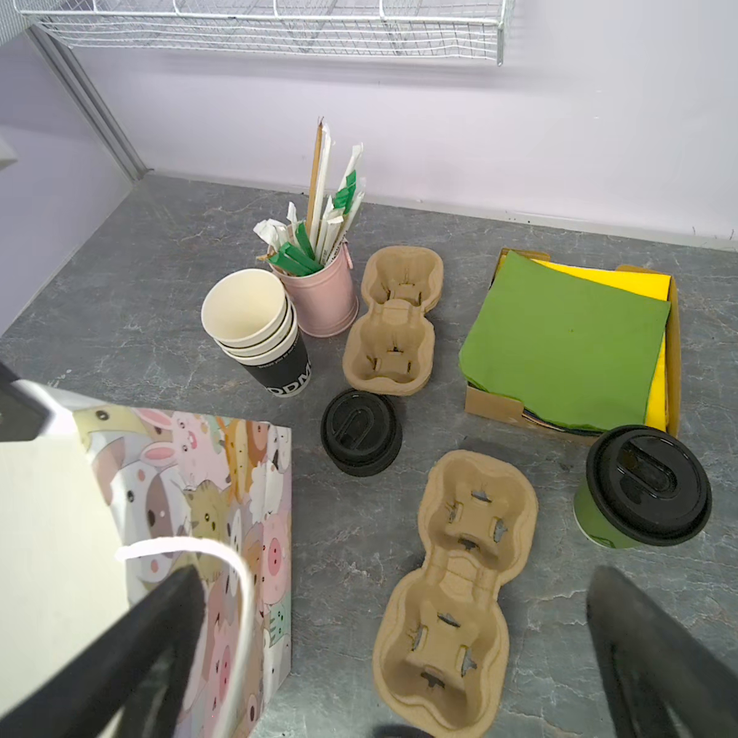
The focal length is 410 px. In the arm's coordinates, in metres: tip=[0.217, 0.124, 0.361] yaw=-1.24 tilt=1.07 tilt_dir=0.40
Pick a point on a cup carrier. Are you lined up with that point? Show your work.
Cup carrier: at (455, 588)
Going straight down, the gripper lands at: (434, 639)
Offset right in the picture ~ 0.022 m
Offset up in the picture ~ 0.035 m
Picture right, in the arm's axes = (cos(yaw), sin(yaw)) = (cos(-1.24), sin(-1.24)) = (0.325, -0.946)
Picture up, in the arm's axes = (-sin(yaw), cos(yaw)) = (0.946, 0.325)
Move = offset right * picture right + offset up * picture up = 0.022 * (0.325, -0.946) + 0.035 * (0.946, 0.325) = (0.040, -0.009) m
New position = tip + move = (0.217, 0.124) + (0.040, -0.009) = (0.257, 0.115) m
Distance to move = sqrt(0.040**2 + (-0.009)**2) = 0.041 m
Lined up (within 0.02 m)? 0.041 >= 0.02, so no
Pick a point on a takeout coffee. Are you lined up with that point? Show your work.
Takeout coffee: at (639, 489)
Going straight down, the gripper lands at: (434, 639)
Offset right in the picture ~ 0.166 m
Offset up in the picture ~ 0.087 m
Picture right, in the arm's axes = (cos(yaw), sin(yaw)) = (cos(-1.24), sin(-1.24)) = (0.325, -0.946)
Picture up, in the arm's axes = (-sin(yaw), cos(yaw)) = (0.946, 0.325)
Move = offset right * picture right + offset up * picture up = 0.166 * (0.325, -0.946) + 0.087 * (0.946, 0.325) = (0.136, -0.129) m
New position = tip + move = (0.217, 0.124) + (0.136, -0.129) = (0.353, -0.005) m
Distance to move = sqrt(0.136**2 + (-0.129)**2) = 0.187 m
Lined up (within 0.02 m)? 0.187 >= 0.02, so no
